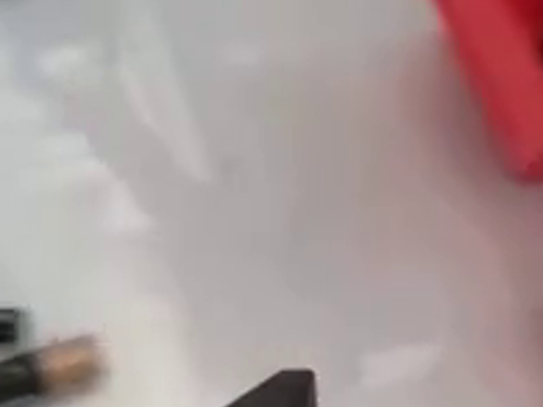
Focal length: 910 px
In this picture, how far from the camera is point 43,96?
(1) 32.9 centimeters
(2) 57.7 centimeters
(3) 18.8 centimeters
(1) 32.9 centimeters
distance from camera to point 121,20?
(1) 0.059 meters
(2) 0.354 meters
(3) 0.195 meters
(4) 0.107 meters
(2) 0.354 meters
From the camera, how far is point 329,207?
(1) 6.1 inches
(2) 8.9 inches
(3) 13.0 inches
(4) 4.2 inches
(3) 13.0 inches
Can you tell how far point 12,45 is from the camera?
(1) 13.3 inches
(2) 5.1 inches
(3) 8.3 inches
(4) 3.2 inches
(1) 13.3 inches
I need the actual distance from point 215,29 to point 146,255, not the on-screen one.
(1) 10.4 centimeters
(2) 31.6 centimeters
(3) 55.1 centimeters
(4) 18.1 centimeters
(1) 10.4 centimeters
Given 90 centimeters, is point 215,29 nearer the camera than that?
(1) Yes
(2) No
(1) Yes
